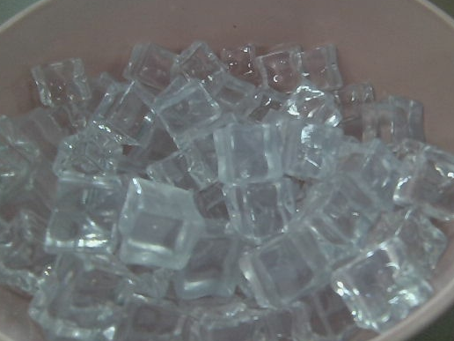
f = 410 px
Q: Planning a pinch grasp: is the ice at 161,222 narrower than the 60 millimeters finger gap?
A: yep
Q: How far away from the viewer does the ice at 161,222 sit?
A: 0.130 meters
